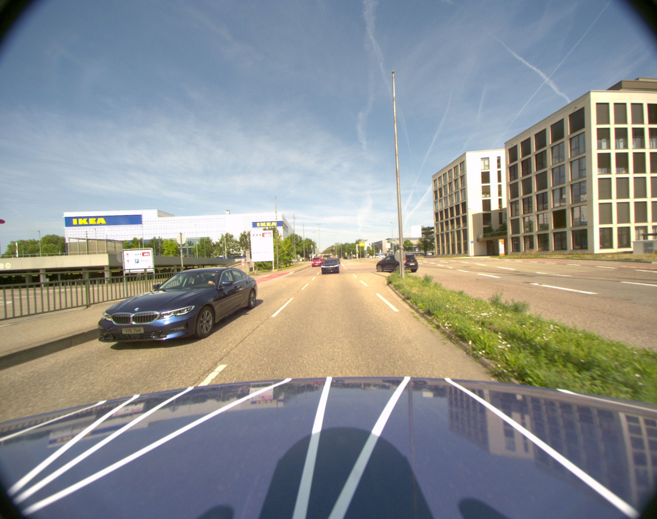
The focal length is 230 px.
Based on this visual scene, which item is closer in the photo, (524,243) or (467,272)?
(467,272)

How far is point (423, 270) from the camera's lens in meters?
22.8

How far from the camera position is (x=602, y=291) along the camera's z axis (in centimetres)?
866

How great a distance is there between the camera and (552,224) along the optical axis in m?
38.4

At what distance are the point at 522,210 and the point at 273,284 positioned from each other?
50.0m

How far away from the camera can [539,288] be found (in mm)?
9986

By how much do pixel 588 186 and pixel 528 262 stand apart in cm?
2141

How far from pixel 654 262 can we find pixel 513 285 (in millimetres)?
15928

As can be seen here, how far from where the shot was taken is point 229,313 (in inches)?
236

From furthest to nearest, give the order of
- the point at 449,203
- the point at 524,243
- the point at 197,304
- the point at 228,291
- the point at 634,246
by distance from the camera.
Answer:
the point at 449,203 → the point at 524,243 → the point at 634,246 → the point at 228,291 → the point at 197,304

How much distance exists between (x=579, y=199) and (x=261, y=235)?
155 feet

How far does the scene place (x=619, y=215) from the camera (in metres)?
33.2

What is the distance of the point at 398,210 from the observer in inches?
497

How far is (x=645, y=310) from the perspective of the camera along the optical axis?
592 cm

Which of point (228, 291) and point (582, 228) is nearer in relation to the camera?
point (228, 291)

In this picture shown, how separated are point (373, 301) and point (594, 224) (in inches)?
1736

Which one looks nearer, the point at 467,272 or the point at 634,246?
the point at 467,272

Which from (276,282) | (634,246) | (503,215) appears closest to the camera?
(276,282)

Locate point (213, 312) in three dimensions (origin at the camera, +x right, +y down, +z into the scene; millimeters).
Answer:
(-2612, 1134, 5197)

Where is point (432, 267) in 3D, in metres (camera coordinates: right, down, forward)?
(11.51, 0.64, 25.81)

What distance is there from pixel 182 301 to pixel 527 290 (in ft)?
40.0

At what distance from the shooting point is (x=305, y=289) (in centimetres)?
1326

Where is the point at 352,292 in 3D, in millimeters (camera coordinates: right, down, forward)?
(1060, 1410, 10853)
